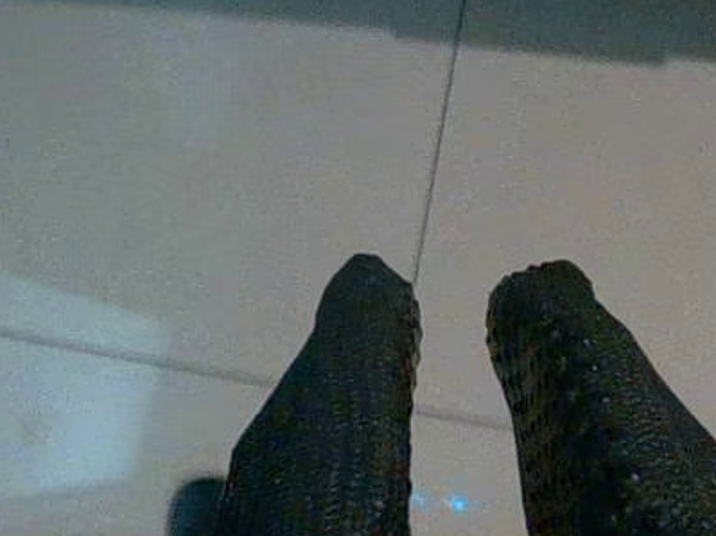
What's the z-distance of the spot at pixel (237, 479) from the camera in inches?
2.6 inches
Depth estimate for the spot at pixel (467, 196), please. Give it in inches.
27.4 inches
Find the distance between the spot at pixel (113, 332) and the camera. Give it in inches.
28.5 inches
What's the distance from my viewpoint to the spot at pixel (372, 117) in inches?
28.6 inches
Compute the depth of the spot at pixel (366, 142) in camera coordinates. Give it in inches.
28.4 inches
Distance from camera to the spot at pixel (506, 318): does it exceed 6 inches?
no
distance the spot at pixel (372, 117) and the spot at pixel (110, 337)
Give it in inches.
13.2 inches
